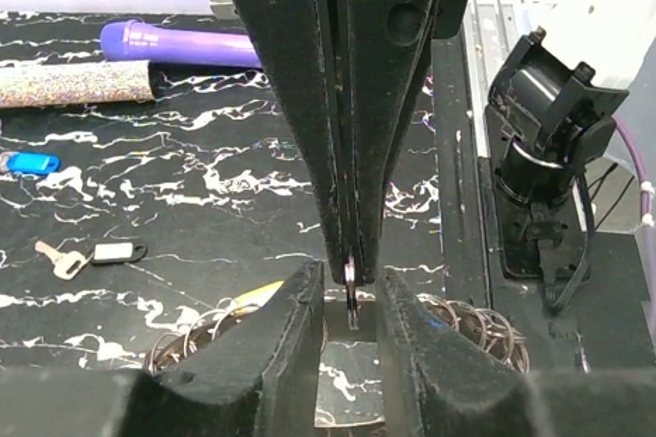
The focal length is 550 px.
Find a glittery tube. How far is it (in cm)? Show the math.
Position in the image: (49, 86)
Endpoints: (33, 62), (35, 107)
Span in pixels = √((35 - 33)² + (107 - 62)²) = 45 px
Real span ≈ 4.5 cm
Depth = focal length · real span / span in pixels = 550 · 4.5 / 45 = 55.0 cm
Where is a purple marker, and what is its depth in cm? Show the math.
Position in the image: (183, 44)
Endpoints: (179, 63), (181, 29)
Span in pixels = √((181 - 179)² + (63 - 29)²) = 34 px
Real span ≈ 3.5 cm
Depth = focal length · real span / span in pixels = 550 · 3.5 / 34 = 56.6 cm
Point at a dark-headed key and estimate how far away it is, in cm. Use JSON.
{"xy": [113, 252], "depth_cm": 45.7}
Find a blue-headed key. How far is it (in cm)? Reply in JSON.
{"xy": [25, 163], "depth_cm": 51.5}
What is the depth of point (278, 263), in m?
0.456
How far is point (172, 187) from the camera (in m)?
0.503
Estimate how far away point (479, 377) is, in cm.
7.5
